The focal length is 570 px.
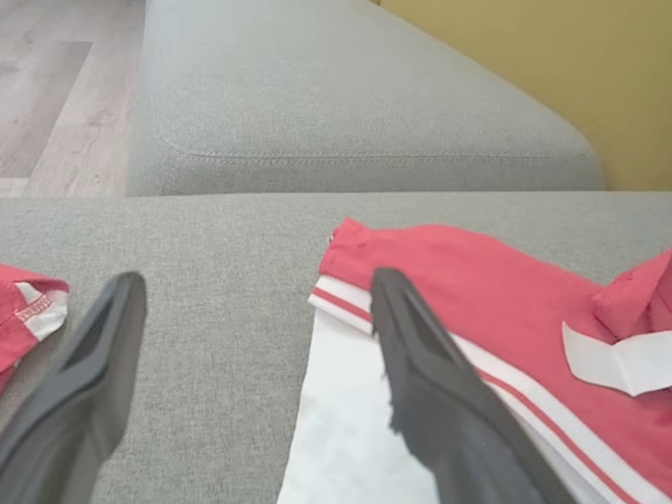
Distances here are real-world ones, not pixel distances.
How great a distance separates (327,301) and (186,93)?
51.2 cm

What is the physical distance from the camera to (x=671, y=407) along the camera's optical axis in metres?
0.248

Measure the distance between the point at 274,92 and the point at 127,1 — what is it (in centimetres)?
267.3

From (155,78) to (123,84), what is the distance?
1094 millimetres

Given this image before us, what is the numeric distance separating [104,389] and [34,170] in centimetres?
128.9

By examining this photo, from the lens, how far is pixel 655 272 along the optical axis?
10.57 inches

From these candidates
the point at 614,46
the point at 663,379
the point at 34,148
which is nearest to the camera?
the point at 663,379

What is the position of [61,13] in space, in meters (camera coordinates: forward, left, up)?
(2.497, 1.285, 1.127)

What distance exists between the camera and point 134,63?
1939mm

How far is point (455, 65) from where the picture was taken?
2.878 feet

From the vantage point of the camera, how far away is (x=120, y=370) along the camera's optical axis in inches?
3.26

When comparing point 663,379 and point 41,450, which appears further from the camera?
point 663,379

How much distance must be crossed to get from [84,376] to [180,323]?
21.9cm

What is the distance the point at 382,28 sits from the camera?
1073mm

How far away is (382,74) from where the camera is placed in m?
0.768

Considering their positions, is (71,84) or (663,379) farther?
(71,84)

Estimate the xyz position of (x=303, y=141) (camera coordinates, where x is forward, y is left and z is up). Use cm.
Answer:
(61.8, 3.5, 12.0)

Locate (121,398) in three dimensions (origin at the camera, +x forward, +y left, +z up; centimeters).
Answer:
(8.3, 3.2, -2.2)

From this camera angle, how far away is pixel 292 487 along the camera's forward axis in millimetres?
215

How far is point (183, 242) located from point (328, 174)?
0.279m

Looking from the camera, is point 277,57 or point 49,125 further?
point 49,125

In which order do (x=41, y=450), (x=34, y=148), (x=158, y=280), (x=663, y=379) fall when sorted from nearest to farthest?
1. (x=41, y=450)
2. (x=663, y=379)
3. (x=158, y=280)
4. (x=34, y=148)

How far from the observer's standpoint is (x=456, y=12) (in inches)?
45.73
